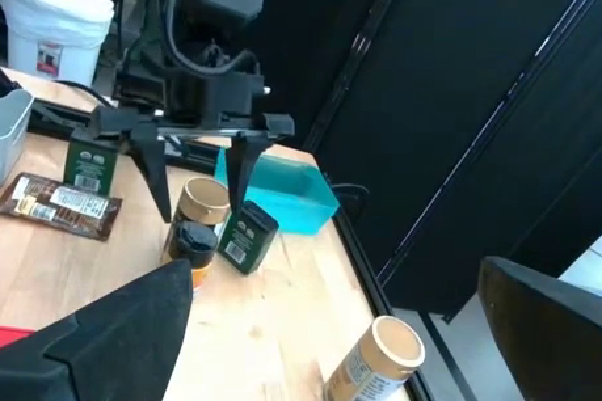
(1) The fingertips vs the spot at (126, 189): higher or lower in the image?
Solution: Lower
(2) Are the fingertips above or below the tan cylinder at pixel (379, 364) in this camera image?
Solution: Above
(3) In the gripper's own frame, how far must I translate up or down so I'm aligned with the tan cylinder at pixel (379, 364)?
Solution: 22.4 centimeters down
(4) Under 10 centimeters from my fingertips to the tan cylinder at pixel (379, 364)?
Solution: No
